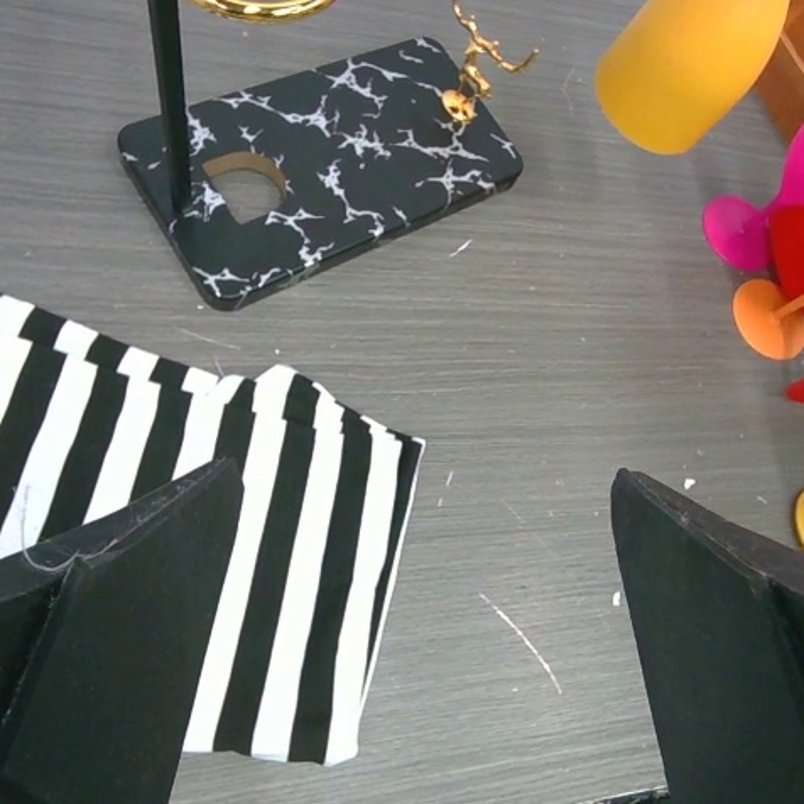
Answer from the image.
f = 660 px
To line up with the striped cloth seen at (x=34, y=423), the gripper must shift left.
Depth-wise, along the approach, the striped cloth seen at (x=34, y=423) lies in front of the fingers by 138 mm.
